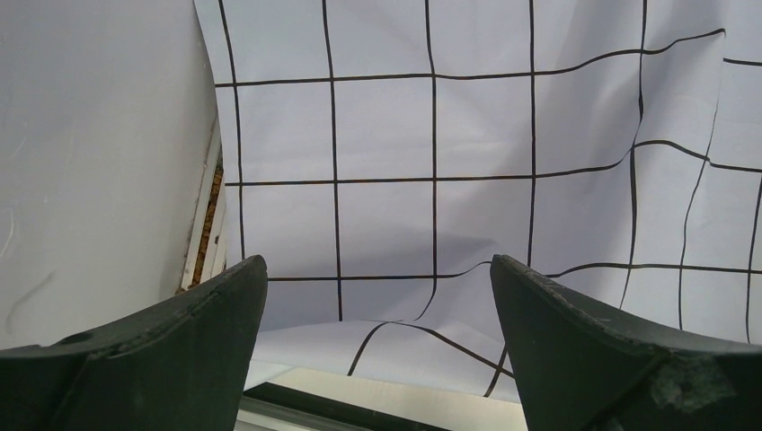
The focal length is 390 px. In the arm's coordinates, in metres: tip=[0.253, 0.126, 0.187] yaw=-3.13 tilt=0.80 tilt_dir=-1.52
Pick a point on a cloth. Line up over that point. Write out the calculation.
Cloth: at (453, 132)
Going straight down, the gripper lands at: (390, 220)
Offset right in the image ≈ 0.051 m
Offset up in the image ≈ 0.072 m
Image right, in the arm's axes = (cos(yaw), sin(yaw)) = (cos(-3.13), sin(-3.13)) = (-1.000, -0.012)
Image up, in the arm's axes = (-sin(yaw), cos(yaw)) = (0.012, -1.000)
Move = offset right × image right + offset up × image up = 0.051 × (-1.000, -0.012) + 0.072 × (0.012, -1.000) = (-0.050, -0.073) m
Goal = tip + move = (0.253, 0.126) + (-0.050, -0.073) = (0.203, 0.053) m
Distance to move = √((-0.050)² + (-0.073)²) = 0.088 m
Lined up to begin with (within 0.02 m)? 0.088 ≥ 0.02, so no
